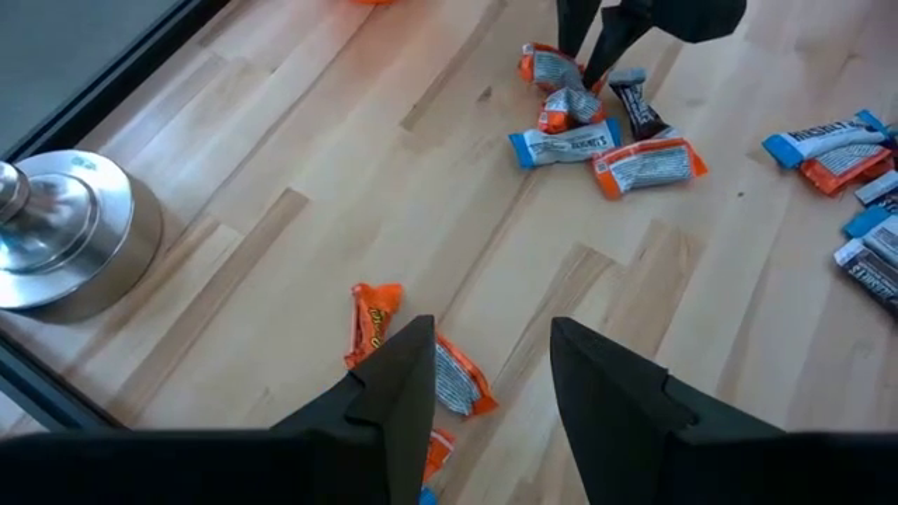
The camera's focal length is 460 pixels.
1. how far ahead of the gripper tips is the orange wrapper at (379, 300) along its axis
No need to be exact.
0.19 m
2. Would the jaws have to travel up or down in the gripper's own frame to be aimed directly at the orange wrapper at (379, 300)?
Down
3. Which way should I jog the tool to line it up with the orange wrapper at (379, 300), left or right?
Left
